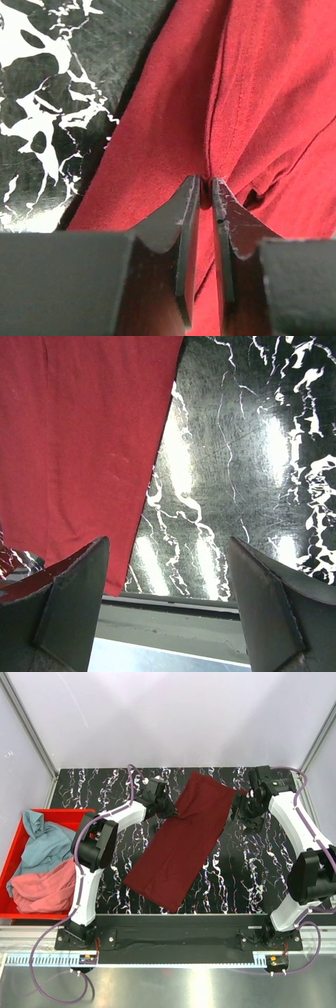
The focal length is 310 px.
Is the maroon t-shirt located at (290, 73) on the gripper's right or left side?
right

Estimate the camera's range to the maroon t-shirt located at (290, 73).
about 199 mm

